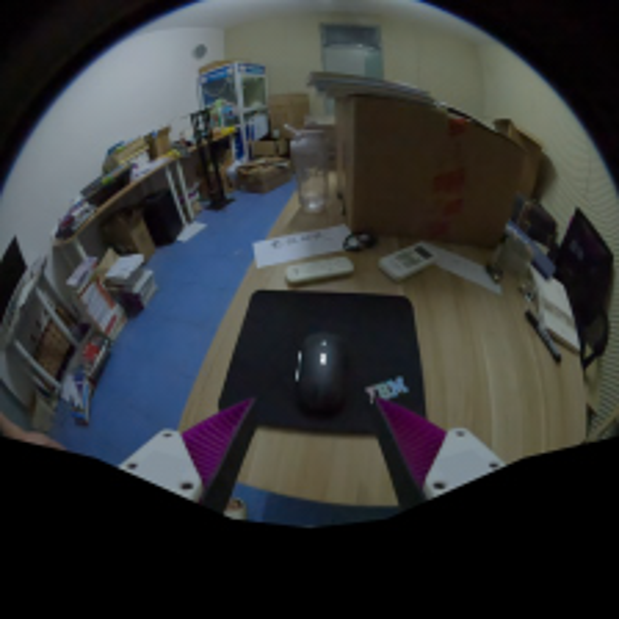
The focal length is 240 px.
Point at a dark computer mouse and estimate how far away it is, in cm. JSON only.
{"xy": [324, 360], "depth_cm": 27.4}
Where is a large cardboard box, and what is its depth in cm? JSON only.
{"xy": [404, 169], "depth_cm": 37.3}
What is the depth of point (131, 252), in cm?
165.0
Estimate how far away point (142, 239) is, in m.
1.66
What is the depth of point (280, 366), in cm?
30.9
